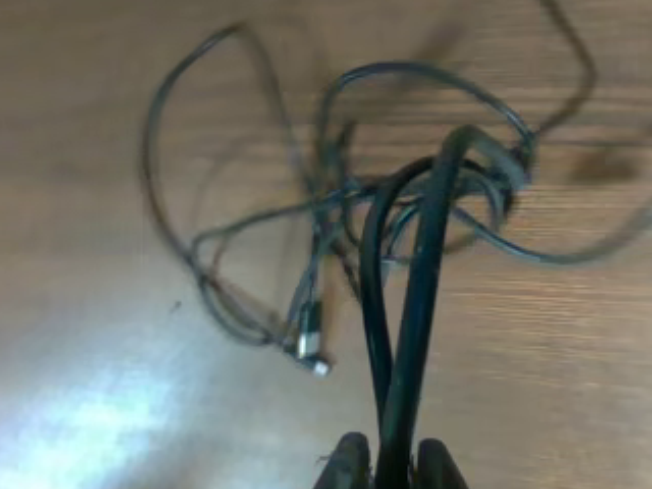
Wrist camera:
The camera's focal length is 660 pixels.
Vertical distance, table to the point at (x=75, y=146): 0.0 centimeters.
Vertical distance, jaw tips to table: 25.0 centimeters.
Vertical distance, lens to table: 33.3 centimeters.
